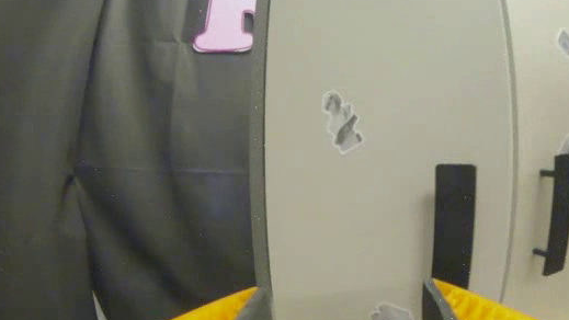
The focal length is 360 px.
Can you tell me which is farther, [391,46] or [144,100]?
[144,100]

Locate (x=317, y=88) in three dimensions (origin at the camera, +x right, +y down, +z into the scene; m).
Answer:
(0.036, -0.090, 0.377)

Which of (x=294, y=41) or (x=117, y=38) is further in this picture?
(x=117, y=38)

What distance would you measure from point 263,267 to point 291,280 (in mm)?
39

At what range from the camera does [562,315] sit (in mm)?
336

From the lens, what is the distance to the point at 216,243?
90.8cm

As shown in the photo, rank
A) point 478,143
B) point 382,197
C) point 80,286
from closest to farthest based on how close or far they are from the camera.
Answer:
point 478,143
point 382,197
point 80,286

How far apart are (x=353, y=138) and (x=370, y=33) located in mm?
130

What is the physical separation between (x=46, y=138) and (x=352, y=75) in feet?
2.651

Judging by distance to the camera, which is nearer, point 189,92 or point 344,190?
point 344,190

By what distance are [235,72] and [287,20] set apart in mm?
575

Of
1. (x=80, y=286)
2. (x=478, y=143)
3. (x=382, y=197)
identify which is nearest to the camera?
(x=478, y=143)

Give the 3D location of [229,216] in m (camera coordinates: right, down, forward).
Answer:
(-0.147, 0.171, 0.913)

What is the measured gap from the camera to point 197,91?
92.9 centimetres

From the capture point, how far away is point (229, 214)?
0.913m

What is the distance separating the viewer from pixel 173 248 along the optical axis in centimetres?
89.9

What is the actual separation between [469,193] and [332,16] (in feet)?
0.857

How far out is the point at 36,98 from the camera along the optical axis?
72.6cm

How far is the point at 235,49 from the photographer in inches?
36.93

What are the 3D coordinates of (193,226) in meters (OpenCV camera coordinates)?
(-0.245, 0.204, 0.906)

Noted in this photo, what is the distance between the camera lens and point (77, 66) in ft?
2.807

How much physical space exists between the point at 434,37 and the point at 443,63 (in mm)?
31

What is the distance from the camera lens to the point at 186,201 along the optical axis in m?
0.907
